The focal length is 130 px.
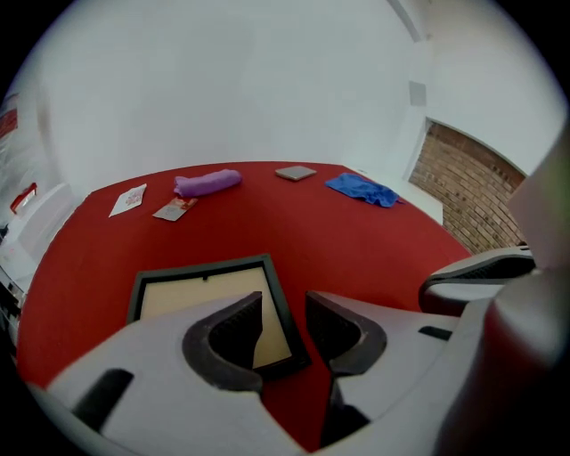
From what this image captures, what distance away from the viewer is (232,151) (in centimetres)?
43.4

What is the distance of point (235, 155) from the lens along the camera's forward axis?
448 millimetres

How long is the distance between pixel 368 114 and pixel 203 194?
969mm

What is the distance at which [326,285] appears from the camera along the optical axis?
0.145 m

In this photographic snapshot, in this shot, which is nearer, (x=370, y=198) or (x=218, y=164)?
(x=370, y=198)

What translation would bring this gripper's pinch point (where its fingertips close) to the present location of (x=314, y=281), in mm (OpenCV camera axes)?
(26, 9, 37)

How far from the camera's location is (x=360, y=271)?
16.7cm

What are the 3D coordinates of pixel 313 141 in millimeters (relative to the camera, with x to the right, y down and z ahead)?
(130, -405, 559)

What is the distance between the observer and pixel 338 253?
187 millimetres

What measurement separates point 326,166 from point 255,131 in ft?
1.245

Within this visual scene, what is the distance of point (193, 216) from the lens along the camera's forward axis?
20.0 cm

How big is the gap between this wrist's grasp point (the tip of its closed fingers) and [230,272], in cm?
6.7

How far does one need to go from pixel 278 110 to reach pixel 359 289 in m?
0.593

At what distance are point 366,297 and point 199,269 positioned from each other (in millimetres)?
190

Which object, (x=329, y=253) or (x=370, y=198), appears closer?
(x=329, y=253)

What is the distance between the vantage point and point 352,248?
0.200 m

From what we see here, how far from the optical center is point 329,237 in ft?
0.696

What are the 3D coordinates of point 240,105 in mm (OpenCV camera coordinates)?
(-148, -410, 346)

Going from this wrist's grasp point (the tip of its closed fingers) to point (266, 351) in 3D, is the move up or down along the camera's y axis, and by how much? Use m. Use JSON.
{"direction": "down", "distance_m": 0.042}

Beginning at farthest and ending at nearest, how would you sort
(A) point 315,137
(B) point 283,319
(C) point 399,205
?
(A) point 315,137
(C) point 399,205
(B) point 283,319

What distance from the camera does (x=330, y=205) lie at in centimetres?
30.0

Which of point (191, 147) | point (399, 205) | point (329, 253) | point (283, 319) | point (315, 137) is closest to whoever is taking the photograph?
point (283, 319)

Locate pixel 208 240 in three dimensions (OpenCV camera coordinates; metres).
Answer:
(-0.105, 0.017, 0.170)

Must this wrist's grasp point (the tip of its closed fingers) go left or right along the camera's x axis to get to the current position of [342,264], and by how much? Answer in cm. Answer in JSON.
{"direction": "right", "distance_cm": 7.0}

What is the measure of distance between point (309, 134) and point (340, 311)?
0.664 metres

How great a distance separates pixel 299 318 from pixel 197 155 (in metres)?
0.530

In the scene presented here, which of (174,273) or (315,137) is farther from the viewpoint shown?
(315,137)
